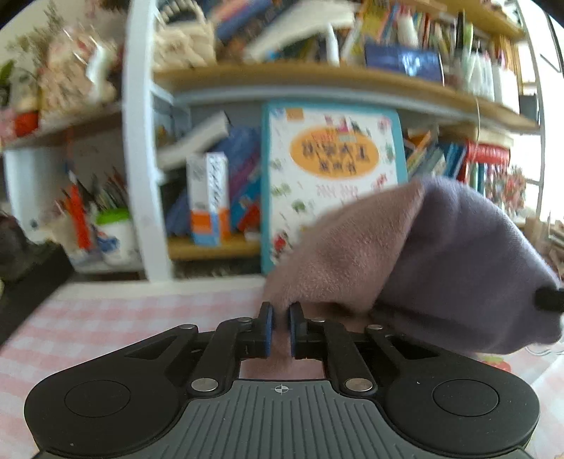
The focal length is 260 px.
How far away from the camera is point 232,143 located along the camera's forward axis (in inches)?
16.95

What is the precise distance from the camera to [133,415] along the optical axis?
0.042m

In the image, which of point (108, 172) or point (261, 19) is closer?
point (261, 19)

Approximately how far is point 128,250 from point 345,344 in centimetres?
47.4

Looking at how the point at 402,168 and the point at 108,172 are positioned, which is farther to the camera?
the point at 108,172

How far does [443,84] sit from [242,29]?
38.2 cm

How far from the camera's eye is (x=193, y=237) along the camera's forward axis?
449 millimetres

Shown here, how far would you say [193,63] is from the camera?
0.312 metres

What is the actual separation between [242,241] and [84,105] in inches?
14.32

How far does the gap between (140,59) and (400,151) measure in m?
0.450

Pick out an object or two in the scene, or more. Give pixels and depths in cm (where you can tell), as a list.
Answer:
- pink checked tablecloth (123, 311): 30.6 cm
- lavender garment (458, 254)

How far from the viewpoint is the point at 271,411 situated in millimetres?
50

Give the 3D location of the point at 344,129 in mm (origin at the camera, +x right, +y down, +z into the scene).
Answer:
(102, -189, 401)

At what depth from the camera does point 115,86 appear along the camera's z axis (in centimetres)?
32.4

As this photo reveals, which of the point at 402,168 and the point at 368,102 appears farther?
the point at 368,102

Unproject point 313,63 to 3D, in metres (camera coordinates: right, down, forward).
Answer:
(0.047, -0.274, 0.333)

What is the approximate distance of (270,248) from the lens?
0.394 meters

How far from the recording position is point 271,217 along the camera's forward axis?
39.5 cm
